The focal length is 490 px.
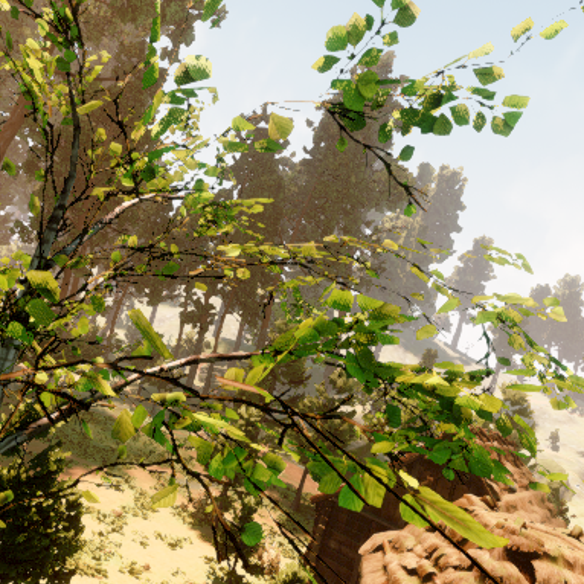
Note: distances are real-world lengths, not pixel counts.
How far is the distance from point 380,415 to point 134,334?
239 feet

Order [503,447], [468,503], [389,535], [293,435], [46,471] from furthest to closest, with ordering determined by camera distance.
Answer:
[293,435] → [503,447] → [389,535] → [468,503] → [46,471]

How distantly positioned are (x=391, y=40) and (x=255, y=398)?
104 feet

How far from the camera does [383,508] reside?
65.2 feet

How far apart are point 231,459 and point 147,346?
6454 mm

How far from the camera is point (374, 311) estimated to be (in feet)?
17.6

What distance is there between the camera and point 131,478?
2588 centimetres

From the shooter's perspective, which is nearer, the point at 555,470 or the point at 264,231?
the point at 264,231

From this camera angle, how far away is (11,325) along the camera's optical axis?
4257 millimetres

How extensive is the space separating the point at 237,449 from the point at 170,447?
2.78 ft

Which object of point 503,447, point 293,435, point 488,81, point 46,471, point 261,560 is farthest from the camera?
point 293,435

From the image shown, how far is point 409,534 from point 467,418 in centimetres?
1086

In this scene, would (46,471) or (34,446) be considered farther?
(34,446)

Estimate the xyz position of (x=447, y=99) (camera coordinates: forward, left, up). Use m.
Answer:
(4.73, -1.37, 1.75)

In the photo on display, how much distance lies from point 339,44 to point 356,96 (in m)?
0.58

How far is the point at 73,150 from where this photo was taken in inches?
250

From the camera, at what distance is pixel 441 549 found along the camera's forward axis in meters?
12.5

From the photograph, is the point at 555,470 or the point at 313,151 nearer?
the point at 313,151

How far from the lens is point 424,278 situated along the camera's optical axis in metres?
6.41

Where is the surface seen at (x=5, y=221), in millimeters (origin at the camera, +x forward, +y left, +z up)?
(59037, 37688, 9228)

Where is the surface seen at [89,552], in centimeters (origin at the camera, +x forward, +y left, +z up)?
(1674, 743, -948)

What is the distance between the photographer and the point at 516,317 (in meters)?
6.20

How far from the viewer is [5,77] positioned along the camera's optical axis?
50.9m
